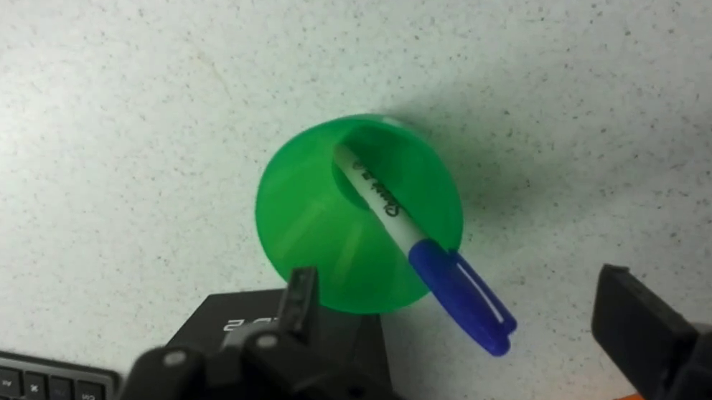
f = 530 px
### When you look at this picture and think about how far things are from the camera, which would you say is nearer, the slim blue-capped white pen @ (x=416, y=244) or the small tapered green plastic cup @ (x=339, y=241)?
slim blue-capped white pen

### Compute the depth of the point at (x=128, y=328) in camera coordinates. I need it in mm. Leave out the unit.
334

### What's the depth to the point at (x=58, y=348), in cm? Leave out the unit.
35.0

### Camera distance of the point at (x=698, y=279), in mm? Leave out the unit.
263

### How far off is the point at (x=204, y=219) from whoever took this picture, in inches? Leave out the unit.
11.8

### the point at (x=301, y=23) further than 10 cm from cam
Yes

